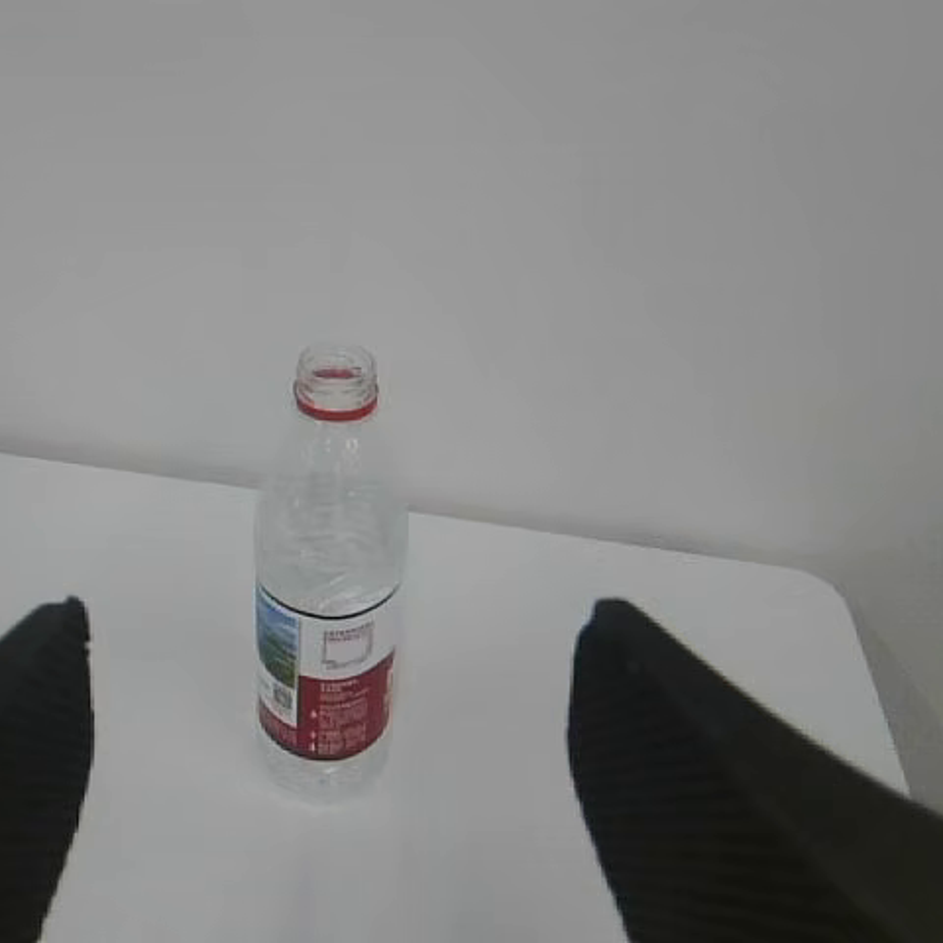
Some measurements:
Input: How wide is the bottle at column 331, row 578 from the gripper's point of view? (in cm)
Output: My estimate is 6 centimeters.
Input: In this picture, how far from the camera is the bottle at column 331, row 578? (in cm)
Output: It's 38 centimeters away.
